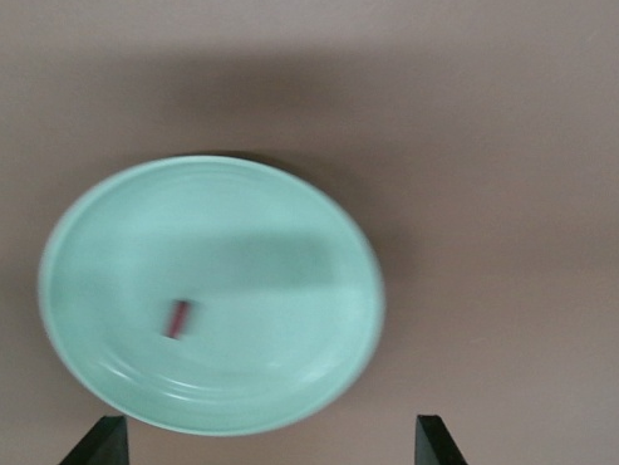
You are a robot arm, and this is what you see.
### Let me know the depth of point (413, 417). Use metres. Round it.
0.37

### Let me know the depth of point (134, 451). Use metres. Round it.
0.36

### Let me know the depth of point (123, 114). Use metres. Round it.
0.26

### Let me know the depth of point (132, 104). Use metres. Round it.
0.26

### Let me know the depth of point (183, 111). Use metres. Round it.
0.26

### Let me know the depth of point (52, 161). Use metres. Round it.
0.27

